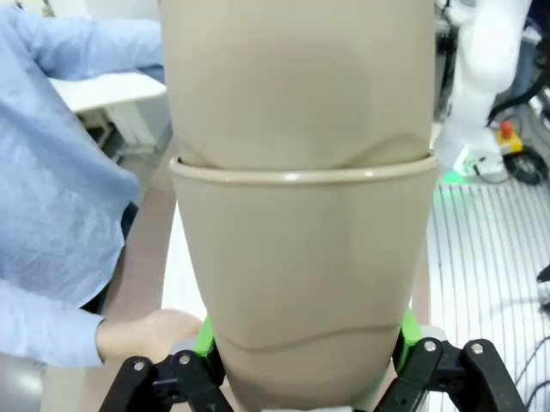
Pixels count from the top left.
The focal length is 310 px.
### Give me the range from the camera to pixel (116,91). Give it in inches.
41.2

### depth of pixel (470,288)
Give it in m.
0.594

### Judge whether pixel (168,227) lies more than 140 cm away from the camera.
Nope.

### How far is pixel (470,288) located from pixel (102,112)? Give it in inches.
111.0

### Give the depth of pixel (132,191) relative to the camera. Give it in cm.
70.2

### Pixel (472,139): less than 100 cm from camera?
Yep.

